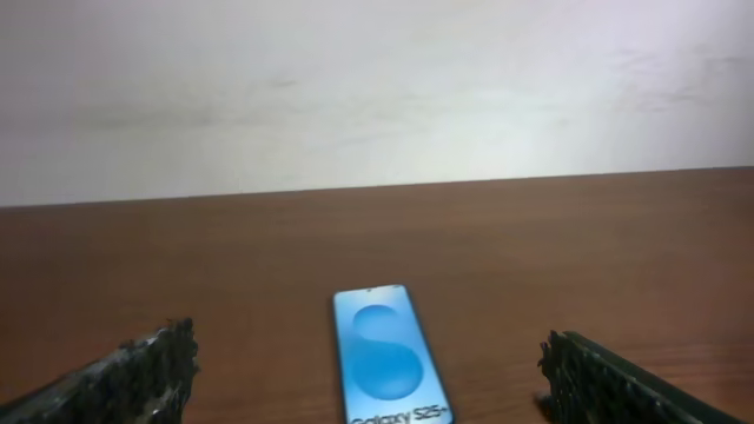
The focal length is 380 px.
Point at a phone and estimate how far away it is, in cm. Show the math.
Position in the image: (394, 393)
Endpoints: (340, 364), (429, 353)
Apparent size = √((429 − 340)² + (364 − 353)²) = 90 px
Physical size ≈ 7.5 cm
Distance from the camera = focal length × physical size / apparent size = 380 × 7.5 / 90 = 31.7 cm
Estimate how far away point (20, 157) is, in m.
0.56
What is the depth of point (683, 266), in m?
0.43
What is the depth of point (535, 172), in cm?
67.5
